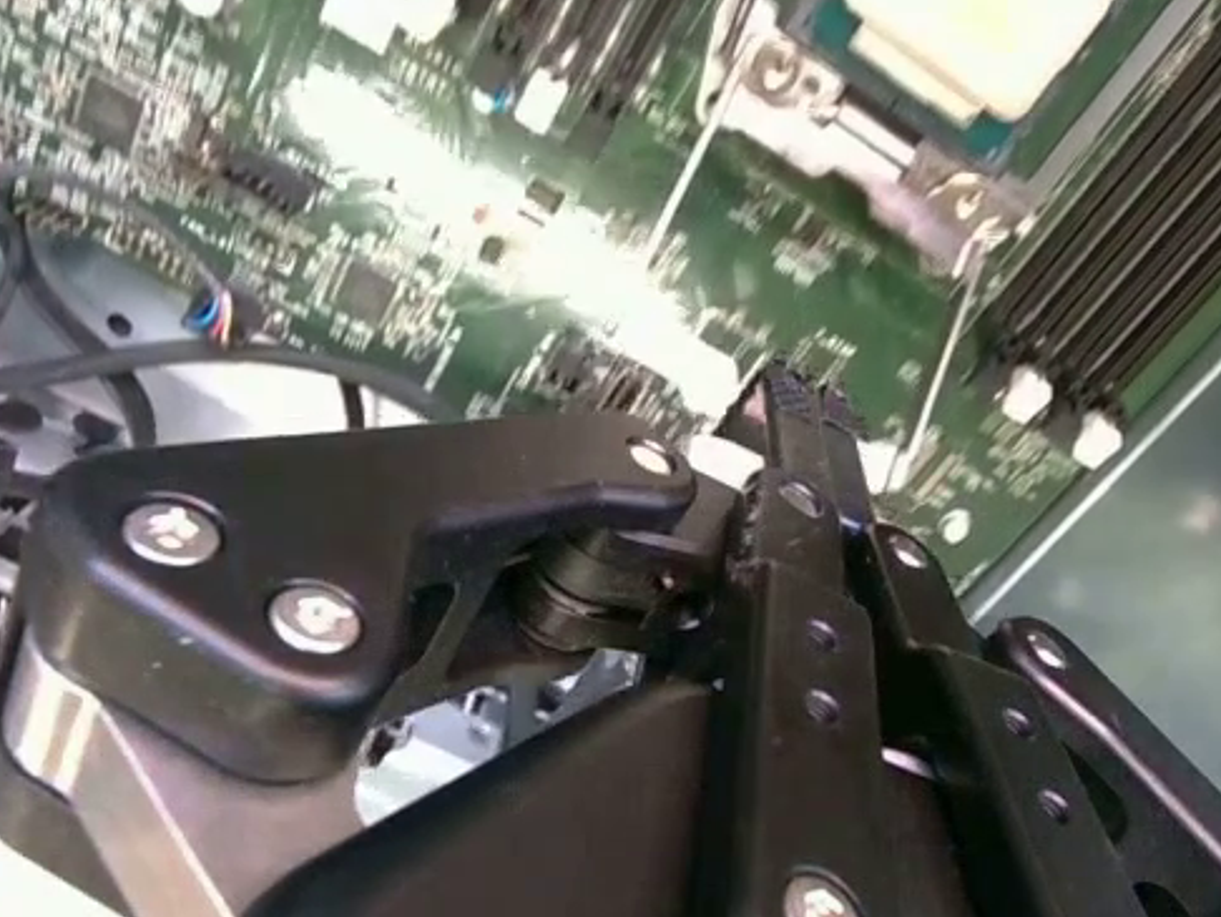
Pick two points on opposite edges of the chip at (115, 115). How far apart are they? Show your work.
Physical span ≈ 1.2 cm
Endpoints: (78, 100), (138, 125)
Span in pixels = √((138 - 78)² + (125 - 100)²) = 65 px
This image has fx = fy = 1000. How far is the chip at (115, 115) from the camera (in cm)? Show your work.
Depth = focal length · physical span / span in pixels = 1000 · 1.2 / 65 = 18.5 cm
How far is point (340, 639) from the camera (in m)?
0.07
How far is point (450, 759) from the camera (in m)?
0.18
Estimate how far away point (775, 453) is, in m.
0.14
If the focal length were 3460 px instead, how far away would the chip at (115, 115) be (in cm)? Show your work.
Depth = focal length · physical span / span in pixels = 3460 · 1.2 / 65 = 63.9 cm
